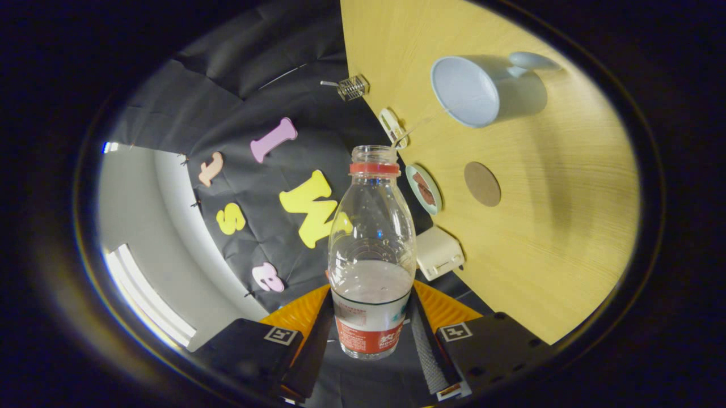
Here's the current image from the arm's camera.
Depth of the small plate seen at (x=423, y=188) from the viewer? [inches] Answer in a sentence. The camera depth at the small plate seen at (x=423, y=188) is 22.5 in.
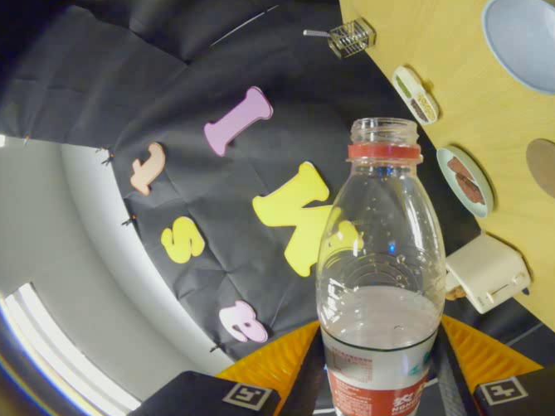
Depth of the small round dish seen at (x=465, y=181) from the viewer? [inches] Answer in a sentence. The camera depth at the small round dish seen at (x=465, y=181) is 18.4 in.
